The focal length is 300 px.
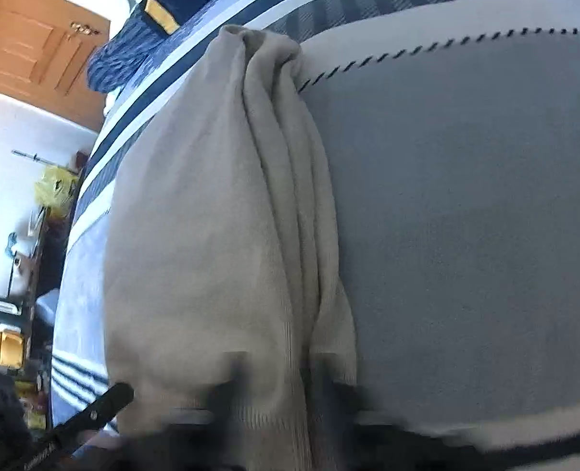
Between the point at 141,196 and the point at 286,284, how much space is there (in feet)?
0.496

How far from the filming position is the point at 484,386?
9.5cm

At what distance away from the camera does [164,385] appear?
0.166 m

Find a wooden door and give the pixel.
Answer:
[25,44]

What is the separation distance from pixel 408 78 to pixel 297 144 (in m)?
0.094

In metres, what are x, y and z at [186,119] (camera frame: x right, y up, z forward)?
(-0.074, 0.087, 0.197)

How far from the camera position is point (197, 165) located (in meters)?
0.176

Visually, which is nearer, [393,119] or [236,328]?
[236,328]

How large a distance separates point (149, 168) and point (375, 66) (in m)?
0.192

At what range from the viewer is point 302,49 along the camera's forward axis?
0.244 metres

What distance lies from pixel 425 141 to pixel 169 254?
16.9 cm

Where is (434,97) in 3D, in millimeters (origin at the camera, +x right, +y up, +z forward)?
(90, 90, 156)

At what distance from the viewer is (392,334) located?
127mm

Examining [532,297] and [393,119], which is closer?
[532,297]

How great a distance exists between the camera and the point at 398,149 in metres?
0.159

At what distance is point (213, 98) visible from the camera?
184 millimetres

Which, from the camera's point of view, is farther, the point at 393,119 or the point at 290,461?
the point at 393,119

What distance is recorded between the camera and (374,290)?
140 mm
